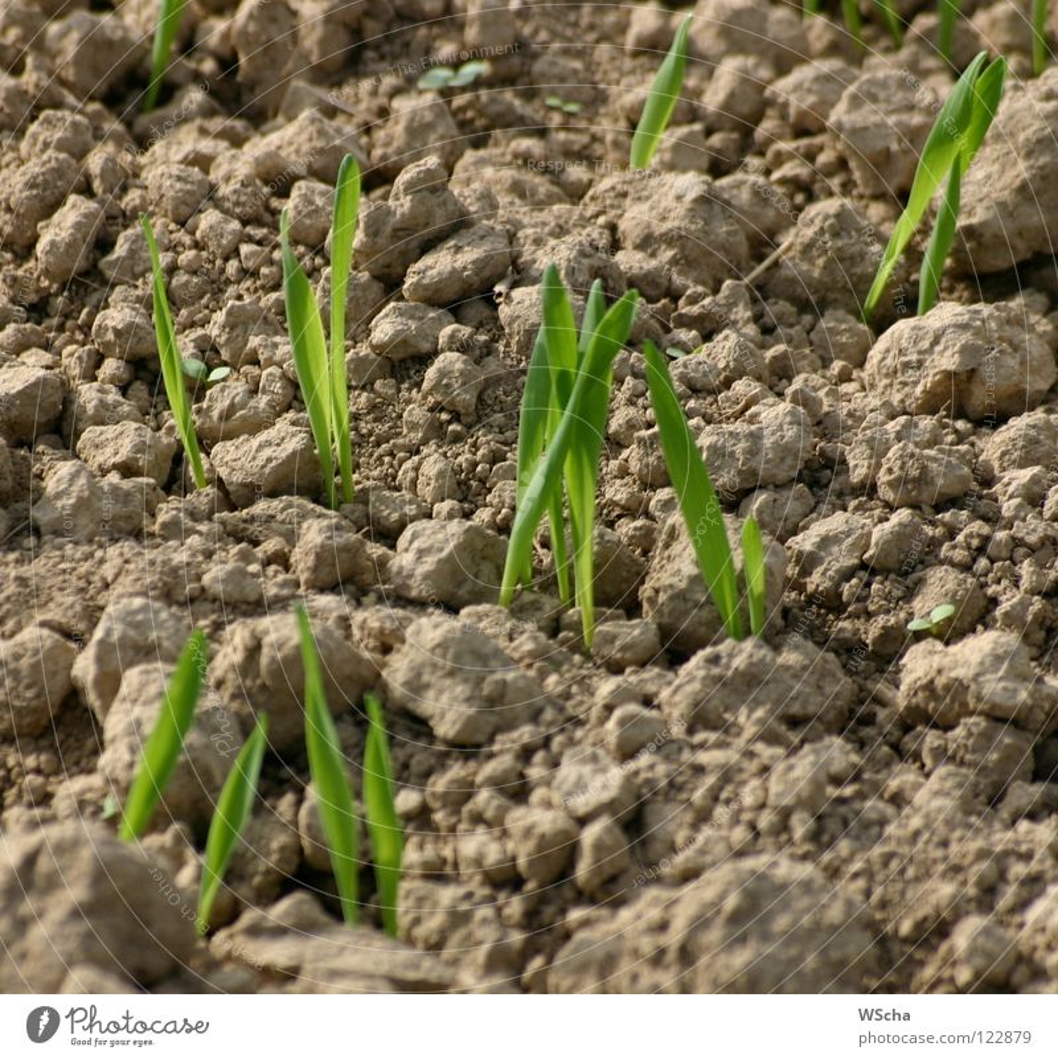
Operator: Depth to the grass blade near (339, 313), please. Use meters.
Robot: 0.465 meters
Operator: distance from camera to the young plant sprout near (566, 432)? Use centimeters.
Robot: 41.5 centimeters
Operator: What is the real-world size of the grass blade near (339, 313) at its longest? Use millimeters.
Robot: 84 millimeters
